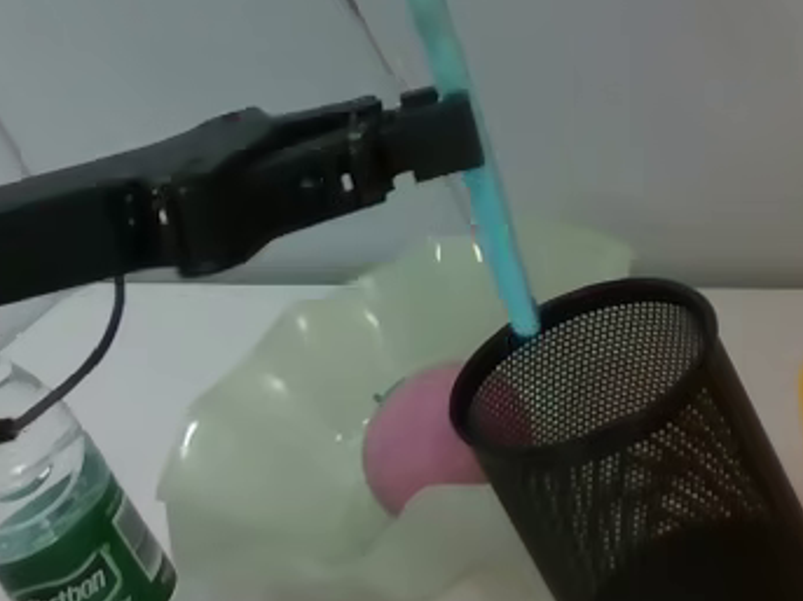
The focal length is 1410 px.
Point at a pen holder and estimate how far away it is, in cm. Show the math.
Pixel: (612, 431)
Edges: (539, 568), (766, 438)
Apparent size = √((766 - 539)² + (568 - 438)²) = 262 px
True size ≈ 7.5 cm
Depth = focal length · true size / apparent size = 1410 · 7.5 / 262 = 40.4 cm
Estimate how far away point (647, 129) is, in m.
0.604
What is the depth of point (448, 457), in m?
0.522
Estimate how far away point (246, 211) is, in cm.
39.3
